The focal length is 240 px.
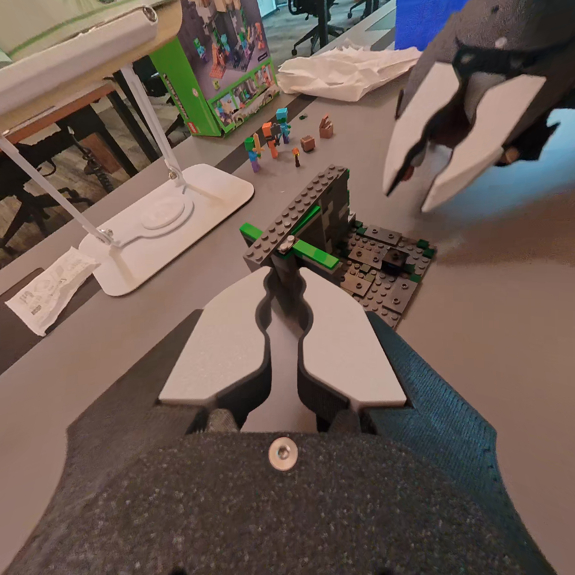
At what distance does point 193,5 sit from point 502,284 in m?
0.525

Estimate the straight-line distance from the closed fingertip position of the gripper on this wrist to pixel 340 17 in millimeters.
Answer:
5182

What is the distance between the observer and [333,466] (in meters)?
0.047

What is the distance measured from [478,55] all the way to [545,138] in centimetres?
7.3

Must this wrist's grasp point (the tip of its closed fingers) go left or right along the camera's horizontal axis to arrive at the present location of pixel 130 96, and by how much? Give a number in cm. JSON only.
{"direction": "left", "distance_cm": 73.1}

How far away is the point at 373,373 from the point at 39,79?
0.296 metres

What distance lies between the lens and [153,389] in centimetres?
6.4

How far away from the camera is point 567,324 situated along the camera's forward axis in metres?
0.166

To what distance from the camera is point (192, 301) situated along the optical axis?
247mm

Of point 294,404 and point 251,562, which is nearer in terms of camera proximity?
point 251,562

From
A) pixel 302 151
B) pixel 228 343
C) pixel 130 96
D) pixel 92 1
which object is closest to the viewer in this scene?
pixel 228 343

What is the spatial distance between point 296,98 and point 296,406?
55.6 cm

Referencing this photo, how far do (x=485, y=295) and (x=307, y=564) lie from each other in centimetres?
21.8

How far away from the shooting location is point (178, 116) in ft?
7.483

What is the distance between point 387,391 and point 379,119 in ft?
1.427

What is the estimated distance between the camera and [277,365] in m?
0.193

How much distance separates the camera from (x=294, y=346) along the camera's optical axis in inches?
7.81

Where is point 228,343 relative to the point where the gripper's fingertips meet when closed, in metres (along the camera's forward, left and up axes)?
(-0.065, 0.018, -0.027)

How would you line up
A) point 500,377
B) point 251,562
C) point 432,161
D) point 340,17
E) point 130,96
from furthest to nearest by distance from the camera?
point 340,17, point 130,96, point 432,161, point 500,377, point 251,562

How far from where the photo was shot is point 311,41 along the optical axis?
116.46 inches

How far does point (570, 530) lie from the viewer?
0.117 m

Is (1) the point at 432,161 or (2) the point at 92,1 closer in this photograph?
(2) the point at 92,1

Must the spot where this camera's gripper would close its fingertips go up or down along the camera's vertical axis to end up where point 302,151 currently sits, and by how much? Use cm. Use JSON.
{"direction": "up", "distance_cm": 19.6}

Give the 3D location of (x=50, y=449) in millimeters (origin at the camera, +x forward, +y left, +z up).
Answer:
(192, 189, -129)

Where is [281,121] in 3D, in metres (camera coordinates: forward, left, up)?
(0.368, 0.010, 0.254)

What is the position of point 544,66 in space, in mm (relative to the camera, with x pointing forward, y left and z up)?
(146, -156, 134)

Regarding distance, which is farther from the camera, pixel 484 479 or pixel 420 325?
pixel 420 325
